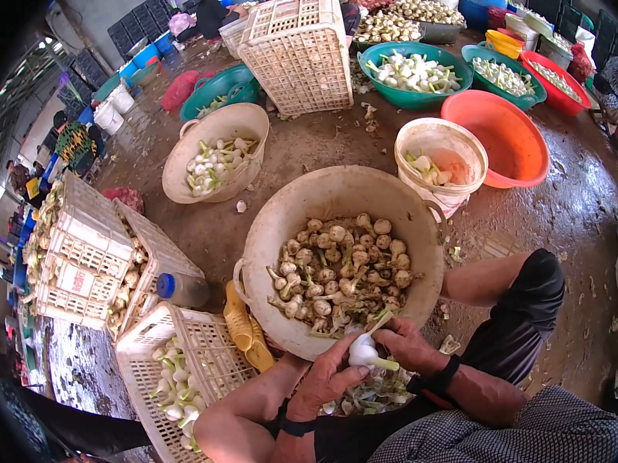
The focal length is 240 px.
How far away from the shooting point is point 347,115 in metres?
0.992

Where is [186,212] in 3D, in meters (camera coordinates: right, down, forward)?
(-0.579, -0.093, 1.014)

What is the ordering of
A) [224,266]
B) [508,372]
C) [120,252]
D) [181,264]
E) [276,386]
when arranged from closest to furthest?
[508,372] < [276,386] < [120,252] < [181,264] < [224,266]

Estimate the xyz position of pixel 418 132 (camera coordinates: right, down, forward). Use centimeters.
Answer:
(33.5, -31.2, 63.7)

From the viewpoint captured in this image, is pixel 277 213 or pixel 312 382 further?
pixel 277 213

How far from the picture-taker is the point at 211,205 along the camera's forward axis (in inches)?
37.54

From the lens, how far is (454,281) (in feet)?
1.507

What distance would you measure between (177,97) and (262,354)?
7.273 ft

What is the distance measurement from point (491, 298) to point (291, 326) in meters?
0.493

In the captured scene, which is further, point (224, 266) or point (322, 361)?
point (224, 266)

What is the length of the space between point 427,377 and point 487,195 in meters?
0.744

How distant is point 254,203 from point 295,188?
26.7cm

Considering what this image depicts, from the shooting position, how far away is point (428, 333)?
1.955 ft

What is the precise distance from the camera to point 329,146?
37.38 inches

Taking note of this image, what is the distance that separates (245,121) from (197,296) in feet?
2.677

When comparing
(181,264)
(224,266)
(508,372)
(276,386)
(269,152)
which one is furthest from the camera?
(269,152)

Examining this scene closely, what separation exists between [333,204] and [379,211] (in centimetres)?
15.5

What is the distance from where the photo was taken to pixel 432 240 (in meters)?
0.537

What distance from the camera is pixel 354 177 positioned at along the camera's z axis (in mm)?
684

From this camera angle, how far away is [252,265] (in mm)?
643

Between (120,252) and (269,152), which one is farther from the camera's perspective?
(269,152)

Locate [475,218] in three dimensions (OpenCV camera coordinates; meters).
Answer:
(0.589, -0.053, 0.689)

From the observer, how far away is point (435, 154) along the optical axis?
70.7cm
